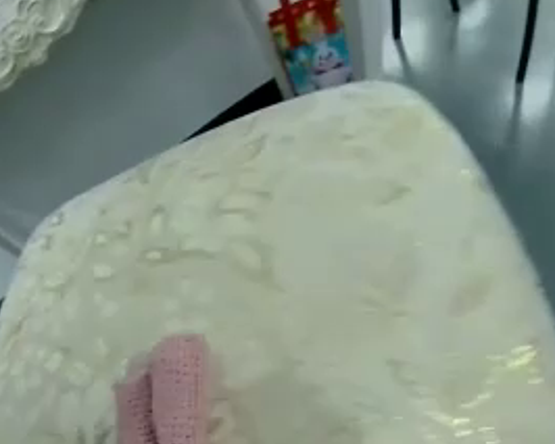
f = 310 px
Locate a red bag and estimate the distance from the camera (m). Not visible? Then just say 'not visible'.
<316, 28>, 0.720 m
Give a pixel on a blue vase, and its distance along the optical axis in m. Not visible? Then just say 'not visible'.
not visible
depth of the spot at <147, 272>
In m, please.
Its depth is about 0.147 m.
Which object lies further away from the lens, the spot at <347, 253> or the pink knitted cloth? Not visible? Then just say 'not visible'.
Farther: the spot at <347, 253>
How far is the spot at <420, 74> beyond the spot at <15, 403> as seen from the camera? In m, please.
0.817 m behind.
